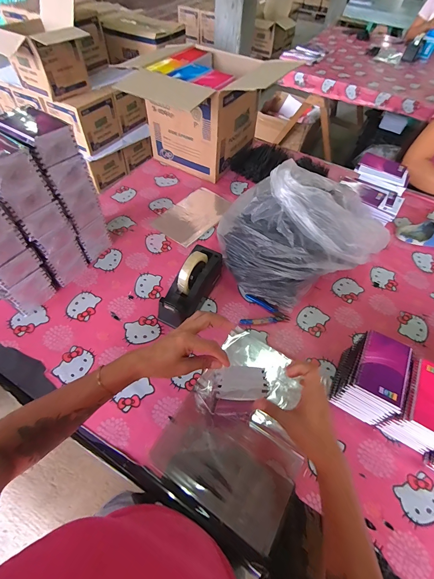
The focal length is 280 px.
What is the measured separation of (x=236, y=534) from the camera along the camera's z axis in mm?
472

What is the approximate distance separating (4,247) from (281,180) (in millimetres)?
578

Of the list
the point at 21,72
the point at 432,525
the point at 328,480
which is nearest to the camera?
the point at 328,480

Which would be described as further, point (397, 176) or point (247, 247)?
point (397, 176)

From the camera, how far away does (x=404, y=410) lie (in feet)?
1.612

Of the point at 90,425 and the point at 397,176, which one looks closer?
the point at 90,425

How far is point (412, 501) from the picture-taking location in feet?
1.677

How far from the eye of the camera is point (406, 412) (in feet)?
1.607

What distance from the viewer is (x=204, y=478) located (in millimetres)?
527

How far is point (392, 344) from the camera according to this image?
53.7cm

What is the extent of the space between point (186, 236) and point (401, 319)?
64.0 cm

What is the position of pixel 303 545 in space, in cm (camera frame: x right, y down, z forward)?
(14.5, 42.9, 46.7)

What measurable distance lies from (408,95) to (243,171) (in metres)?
1.336

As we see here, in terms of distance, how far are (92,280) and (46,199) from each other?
0.241 m

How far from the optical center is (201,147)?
96.3cm

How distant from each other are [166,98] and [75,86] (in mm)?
1456

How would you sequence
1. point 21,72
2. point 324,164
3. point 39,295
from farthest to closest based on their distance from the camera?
point 21,72
point 324,164
point 39,295

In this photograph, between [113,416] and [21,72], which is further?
[21,72]

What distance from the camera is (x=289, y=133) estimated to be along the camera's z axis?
7.263ft

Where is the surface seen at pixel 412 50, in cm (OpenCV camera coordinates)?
(138.7, -169.8, 197.9)

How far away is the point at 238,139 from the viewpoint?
103.6 cm

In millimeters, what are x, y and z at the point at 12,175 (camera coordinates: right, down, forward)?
(-369, -205, 503)

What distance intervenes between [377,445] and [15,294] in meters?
0.830
